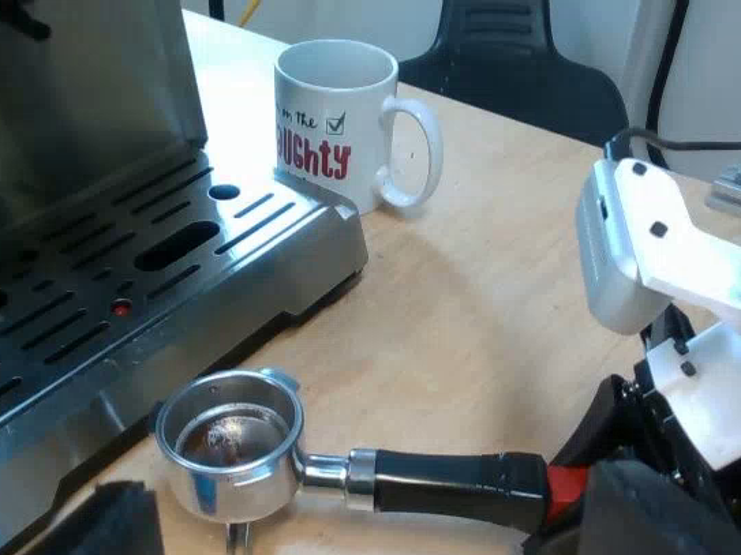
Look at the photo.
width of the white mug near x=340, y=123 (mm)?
107 millimeters

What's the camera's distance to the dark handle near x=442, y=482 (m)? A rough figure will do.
0.34 meters

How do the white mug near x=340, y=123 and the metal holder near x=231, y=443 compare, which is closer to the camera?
the metal holder

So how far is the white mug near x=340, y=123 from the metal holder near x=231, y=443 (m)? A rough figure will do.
0.26 meters

